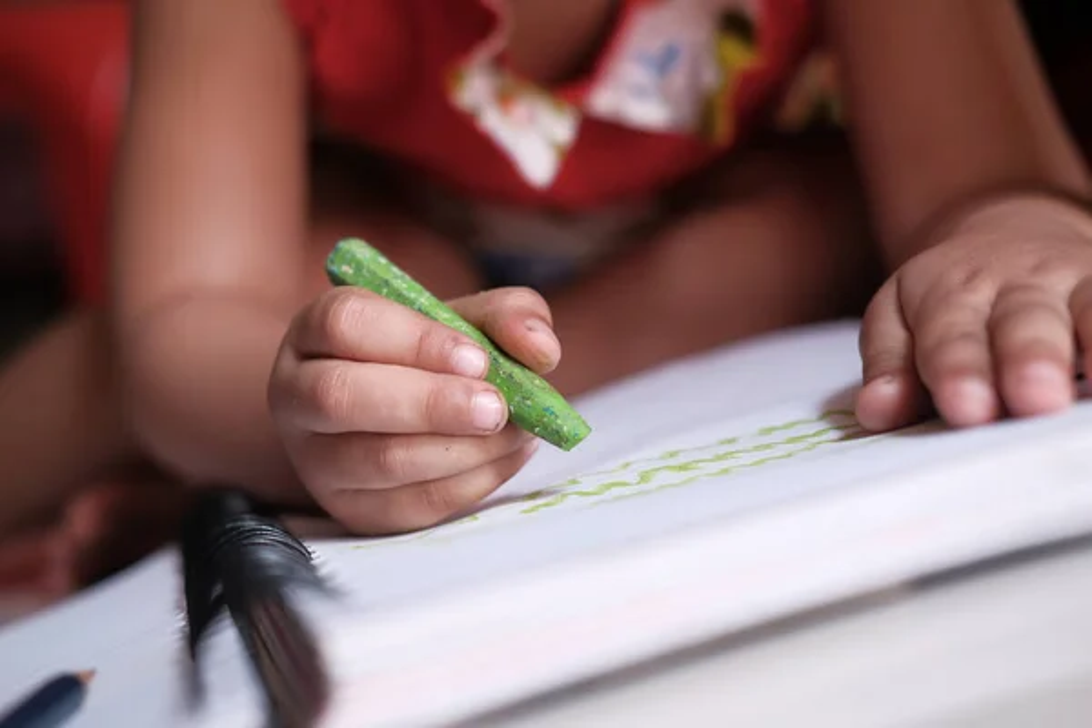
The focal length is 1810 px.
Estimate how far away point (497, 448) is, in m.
0.354
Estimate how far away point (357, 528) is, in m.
0.373
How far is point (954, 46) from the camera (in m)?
0.489
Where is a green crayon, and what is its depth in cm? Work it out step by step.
Position in the image: (503, 366)
Edges: (337, 244), (583, 439)
Apparent size = √((583 − 337)² + (439 − 244)²) = 314 px
True size ≈ 6.0 cm
Distance from the camera = focal length × true size ÷ apparent size = 1810 × 6.0 ÷ 314 = 34.6 cm
